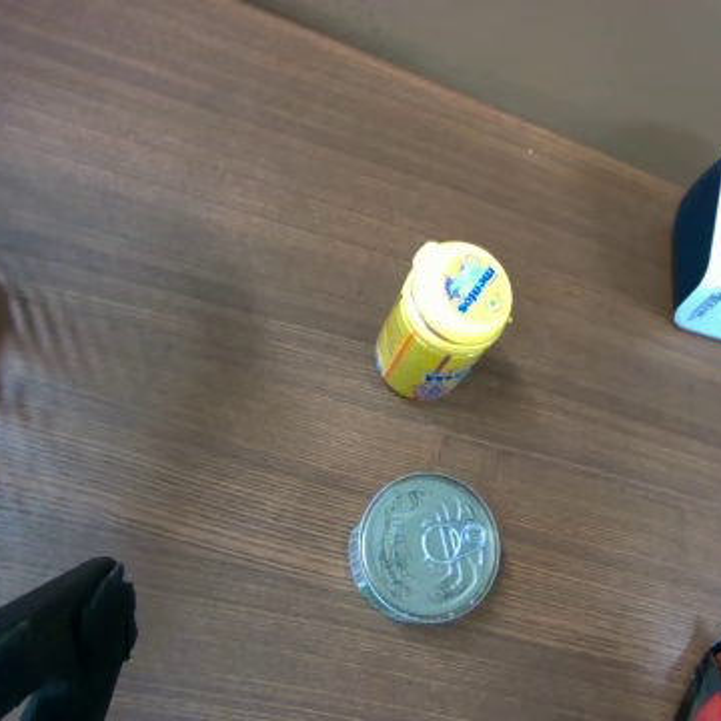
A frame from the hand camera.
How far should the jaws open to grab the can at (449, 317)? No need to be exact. 5 centimeters
